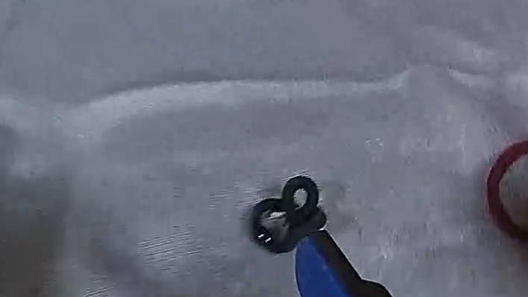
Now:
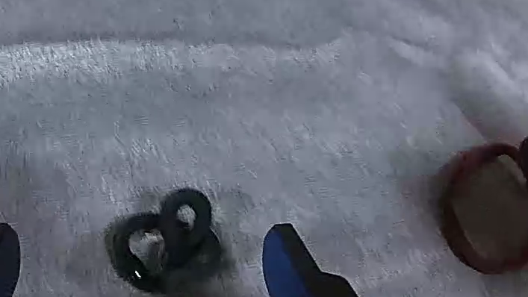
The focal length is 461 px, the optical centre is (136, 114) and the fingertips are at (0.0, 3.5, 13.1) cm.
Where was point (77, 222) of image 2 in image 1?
[219, 208]
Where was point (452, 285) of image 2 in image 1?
[497, 249]
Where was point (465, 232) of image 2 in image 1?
[507, 209]
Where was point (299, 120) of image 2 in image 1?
[377, 133]
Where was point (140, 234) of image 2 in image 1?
[268, 213]
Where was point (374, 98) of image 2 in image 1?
[435, 114]
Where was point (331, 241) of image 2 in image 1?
[402, 219]
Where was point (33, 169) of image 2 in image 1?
[181, 173]
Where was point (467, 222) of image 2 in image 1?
[509, 201]
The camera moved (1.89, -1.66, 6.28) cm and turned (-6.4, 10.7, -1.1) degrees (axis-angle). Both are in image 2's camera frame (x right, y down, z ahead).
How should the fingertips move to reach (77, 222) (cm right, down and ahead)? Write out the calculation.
Match in image 1: (219, 208)
Lens distortion: small
With the camera's turn undone = (219, 208) rotated by (6.4, -10.7, 1.1) degrees = (130, 155)
Parallax in y = 155 - 222 = -67 px
Pixels from centre = 155 - 114 = 41 px
Depth = (focal length × move down - pixels from centre × move ahead) / parallax = (461 × (-1.66) - 41 × 6.28) / (-67) = (-765.26 - 257.48) / (-67) = -1022.74 / (-67) = 15.3 cm
Right of the camera ≈ -2.0 cm
Down from the camera ≈ 3.7 cm
From the fingertips = (right, down, depth) - fingertips = (-2.0, 3.7, 15.3) - (0.0, 3.5, 13.1) = (-2.0, 0.2, 2.2) cm
Between the fingers? no
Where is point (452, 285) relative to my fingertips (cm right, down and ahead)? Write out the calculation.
Match in image 1: (497, 249)
Lens distortion: noticeable, but triangulation still works here
With the camera's turn undone = (497, 249) rotated by (6.4, -10.7, 1.1) degrees = (366, 188)
Parallax in y = 188 - 285 = -97 px
Pixels from centre = 188 - 114 = 74 px
Depth = (focal length × move down - pixels from centre × move ahead) / parallax = (461 × (-1.66) - 74 × 6.28) / (-97) = (-765.26 - 464.72) / (-97) = -1229.98 / (-97) = 12.7 cm
Right of the camera ≈ 11.3 cm
Down from the camera ≈ 6.1 cm
From the fingertips = (right, down, depth) - fingertips = (11.3, 6.1, 12.7) - (0.0, 3.5, 13.1) = (11.3, 2.6, -0.4) cm
Between the fingers? no
